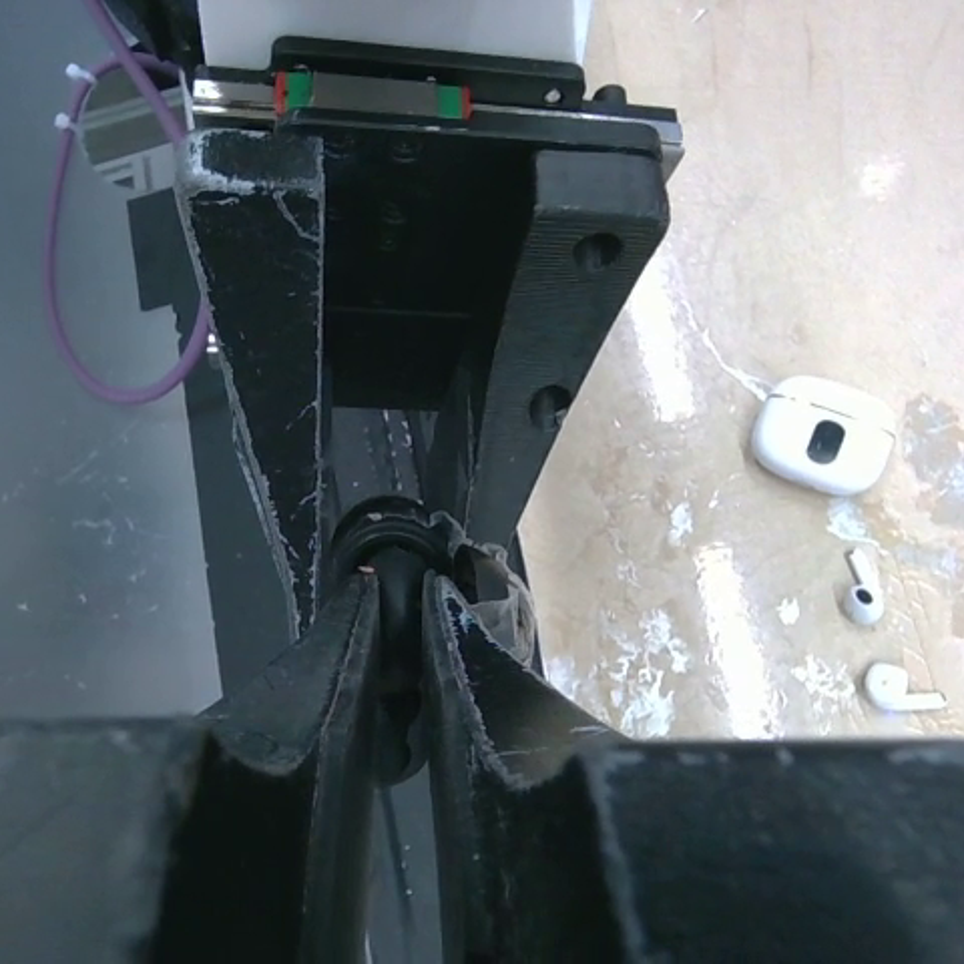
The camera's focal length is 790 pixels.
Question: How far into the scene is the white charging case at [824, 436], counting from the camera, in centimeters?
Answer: approximately 32.5 cm

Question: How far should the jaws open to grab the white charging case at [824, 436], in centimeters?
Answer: approximately 5.4 cm

